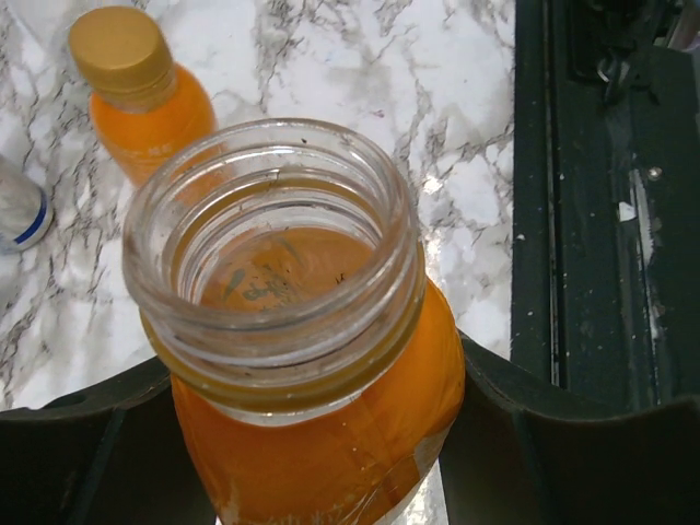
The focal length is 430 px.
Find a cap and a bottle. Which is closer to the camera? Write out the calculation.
Cap: pixel (120, 51), depth ≈ 18.5 cm
Bottle: pixel (151, 108), depth ≈ 20.7 cm
Depths: 18.5 < 20.7
Closer to the camera: cap
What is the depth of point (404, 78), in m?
0.347
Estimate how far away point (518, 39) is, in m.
0.377
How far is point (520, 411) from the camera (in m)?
0.066
